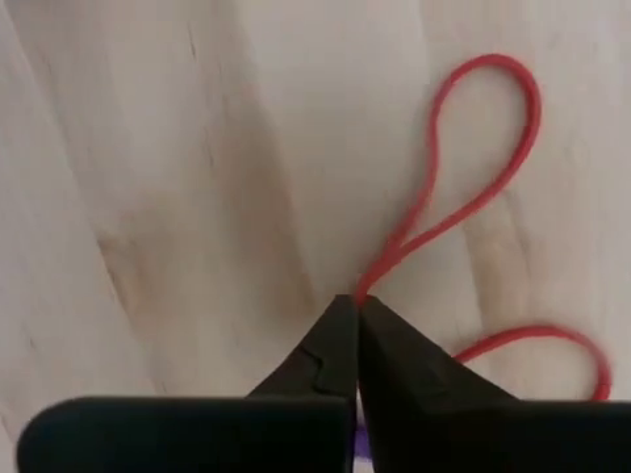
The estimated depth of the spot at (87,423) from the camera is 1.3 inches.
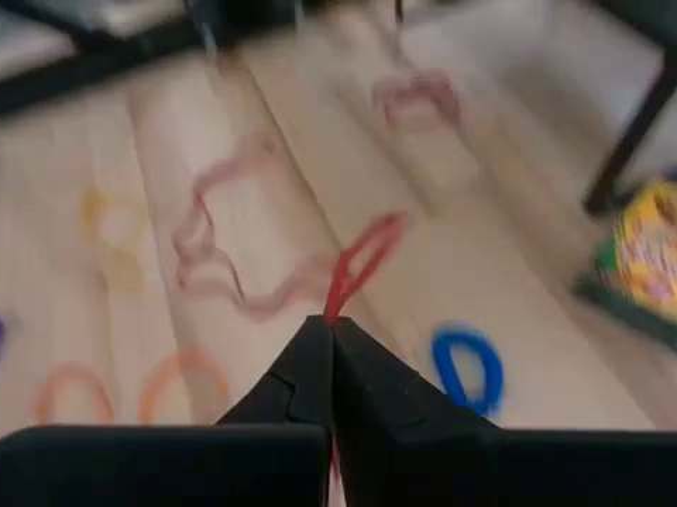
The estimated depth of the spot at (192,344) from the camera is 12.4 inches.
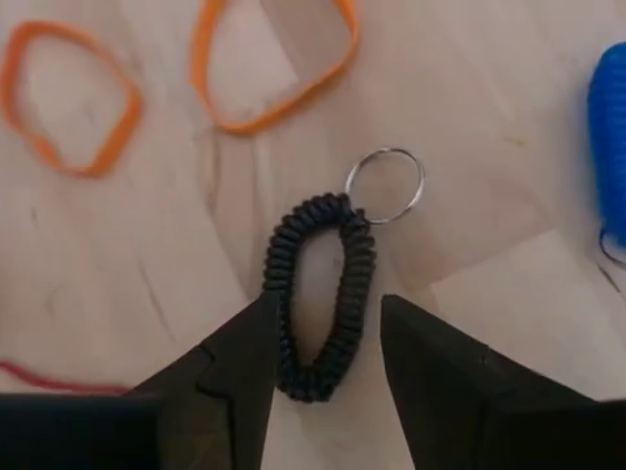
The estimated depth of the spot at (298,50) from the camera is 5.6 inches.
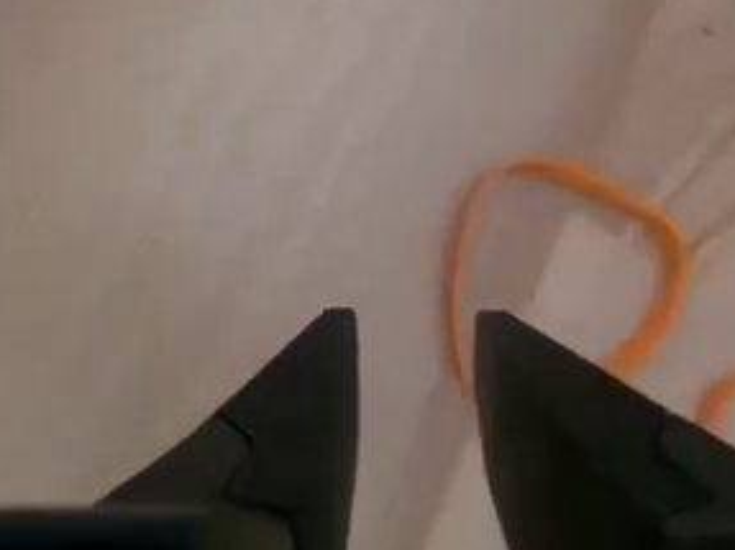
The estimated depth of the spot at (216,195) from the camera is 6.5 inches.
